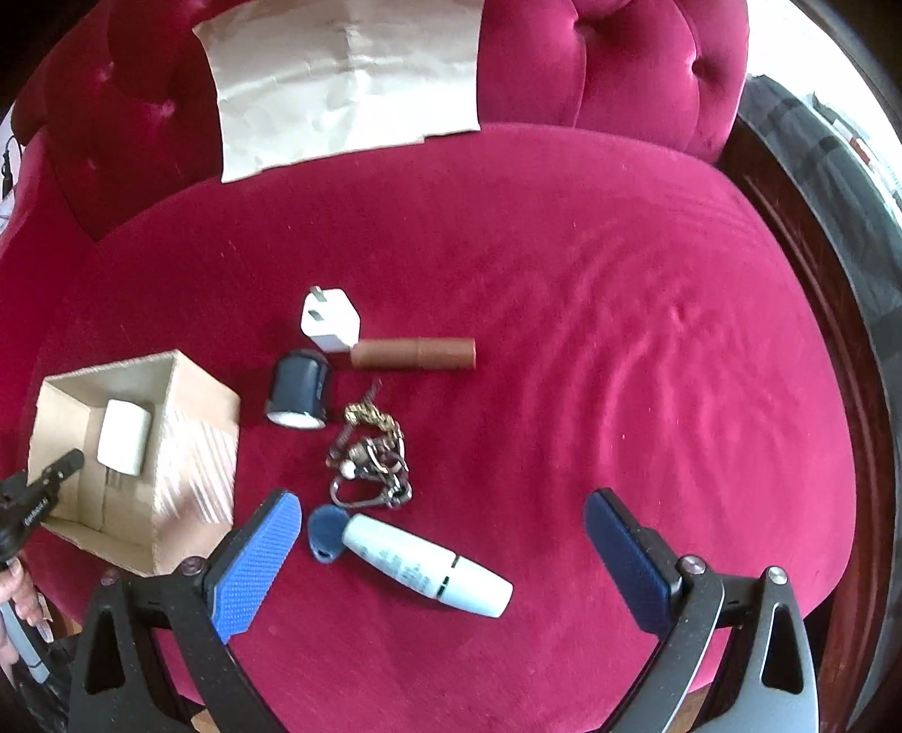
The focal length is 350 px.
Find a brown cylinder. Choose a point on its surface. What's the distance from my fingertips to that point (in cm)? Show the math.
Where the fingertips would meet: pixel (447, 484), depth ≈ 12.9 cm
Brown cylinder: pixel (415, 354), depth ≈ 19.4 cm
Ahead = object depth − fingertip depth = 19.4 − 12.9 = 6.5 cm
Right of the fingertips ≈ -1.8 cm
Down from the fingertips ≈ -5.6 cm
Distance = √(ahead² + right² + down²) = √(6.5² + (-1.8)² + (-5.6)²) = 8.8 cm
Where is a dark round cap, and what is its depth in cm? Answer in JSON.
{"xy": [299, 389], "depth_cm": 17.3}
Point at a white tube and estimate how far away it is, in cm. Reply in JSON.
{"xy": [429, 564], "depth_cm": 14.7}
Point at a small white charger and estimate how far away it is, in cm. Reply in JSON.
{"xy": [330, 322], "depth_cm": 18.7}
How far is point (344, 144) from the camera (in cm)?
29.1
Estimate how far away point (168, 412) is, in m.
0.127
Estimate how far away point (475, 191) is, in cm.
25.5
